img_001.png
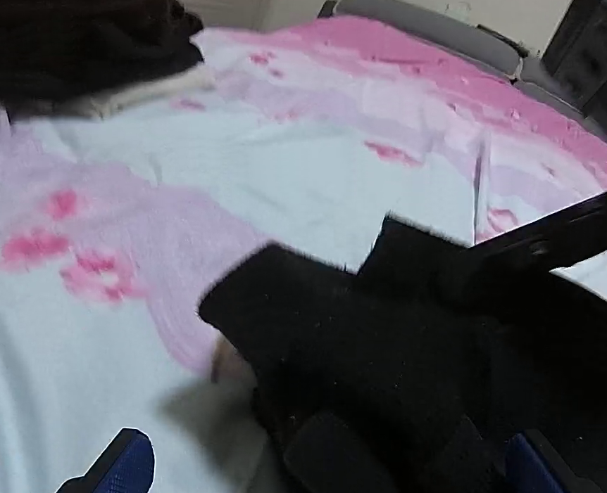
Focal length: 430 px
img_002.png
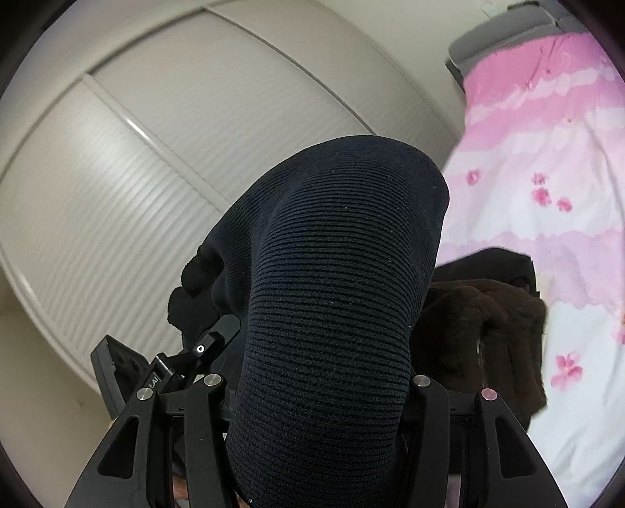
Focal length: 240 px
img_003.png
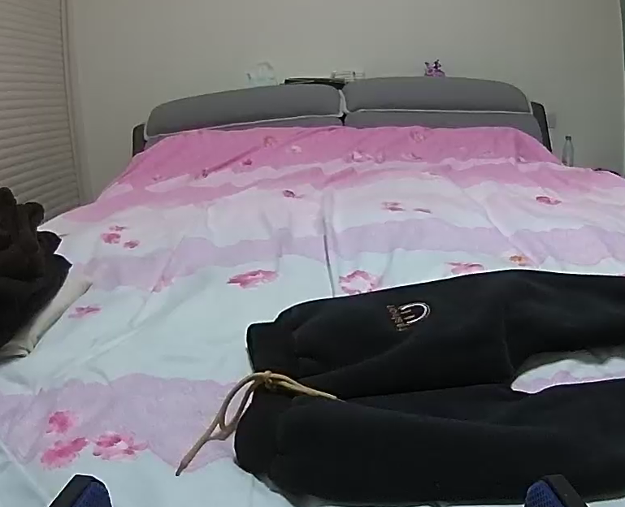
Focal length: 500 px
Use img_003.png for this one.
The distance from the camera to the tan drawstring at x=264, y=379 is 410 millimeters.
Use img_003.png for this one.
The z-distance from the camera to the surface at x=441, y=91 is 2176 millimeters.
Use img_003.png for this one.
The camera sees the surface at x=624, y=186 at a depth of 1098 millimeters.
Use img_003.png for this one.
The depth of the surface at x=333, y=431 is 319 millimeters.
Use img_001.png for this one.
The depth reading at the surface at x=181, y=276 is 226 millimeters.
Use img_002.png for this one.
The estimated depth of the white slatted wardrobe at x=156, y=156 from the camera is 750 millimeters.
